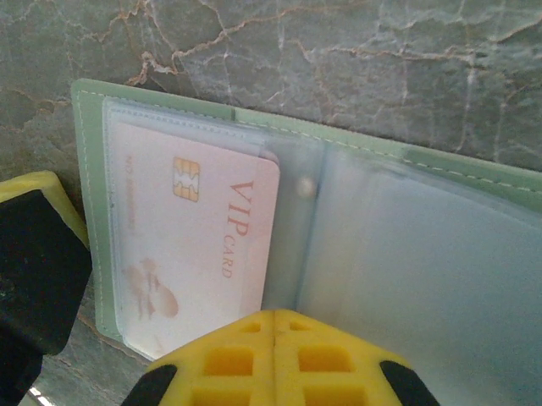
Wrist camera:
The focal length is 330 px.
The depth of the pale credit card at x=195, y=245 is 10.5 cm.
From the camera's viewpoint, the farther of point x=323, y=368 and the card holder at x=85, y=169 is the card holder at x=85, y=169.
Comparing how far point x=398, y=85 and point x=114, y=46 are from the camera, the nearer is point x=398, y=85.
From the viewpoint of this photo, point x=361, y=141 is 7.7 cm away.
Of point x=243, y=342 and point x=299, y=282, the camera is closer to point x=243, y=342.
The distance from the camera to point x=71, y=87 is 12.0 cm.
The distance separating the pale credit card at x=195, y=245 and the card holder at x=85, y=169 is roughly 5.5 cm.
